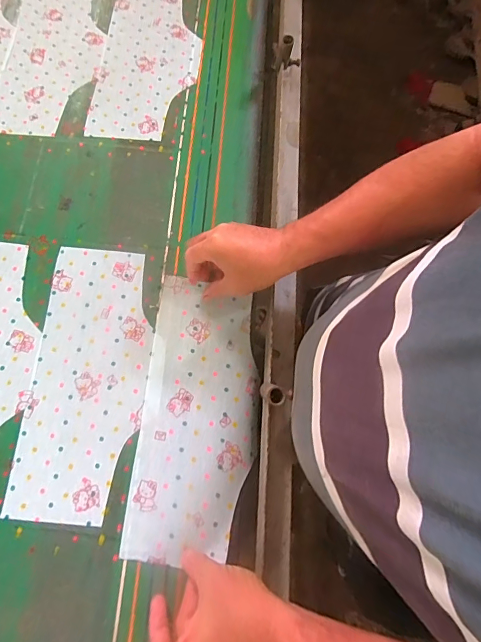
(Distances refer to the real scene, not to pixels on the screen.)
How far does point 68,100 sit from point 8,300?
0.333 meters

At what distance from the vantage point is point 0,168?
0.553 metres

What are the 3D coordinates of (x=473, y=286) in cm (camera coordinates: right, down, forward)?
(15.3, -2.7, 27.3)

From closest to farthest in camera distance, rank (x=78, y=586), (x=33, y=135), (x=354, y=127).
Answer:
(x=78, y=586)
(x=33, y=135)
(x=354, y=127)

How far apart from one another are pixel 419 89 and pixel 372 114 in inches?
9.40

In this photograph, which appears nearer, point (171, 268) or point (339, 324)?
point (339, 324)

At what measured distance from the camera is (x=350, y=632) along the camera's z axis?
42.6 centimetres

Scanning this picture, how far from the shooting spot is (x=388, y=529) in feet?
1.086

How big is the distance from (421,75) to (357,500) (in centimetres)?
190.0

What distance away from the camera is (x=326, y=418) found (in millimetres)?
389

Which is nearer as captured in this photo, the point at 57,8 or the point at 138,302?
the point at 138,302

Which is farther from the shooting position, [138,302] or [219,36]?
[219,36]

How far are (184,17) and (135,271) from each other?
1.551ft

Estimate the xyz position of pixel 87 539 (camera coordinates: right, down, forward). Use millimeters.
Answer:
(-178, 237, 507)

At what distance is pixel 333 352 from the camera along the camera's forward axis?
0.390 m

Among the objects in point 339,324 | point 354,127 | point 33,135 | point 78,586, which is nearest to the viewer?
point 339,324

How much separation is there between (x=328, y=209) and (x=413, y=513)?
11.20 inches

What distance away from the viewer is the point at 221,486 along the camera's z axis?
1.726 ft

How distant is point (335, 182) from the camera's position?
4.850 feet

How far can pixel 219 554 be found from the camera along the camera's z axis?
1.674 feet

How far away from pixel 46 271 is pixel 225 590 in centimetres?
42.1

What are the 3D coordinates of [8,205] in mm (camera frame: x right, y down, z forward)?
(-348, -175, 548)

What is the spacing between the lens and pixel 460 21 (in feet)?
5.460
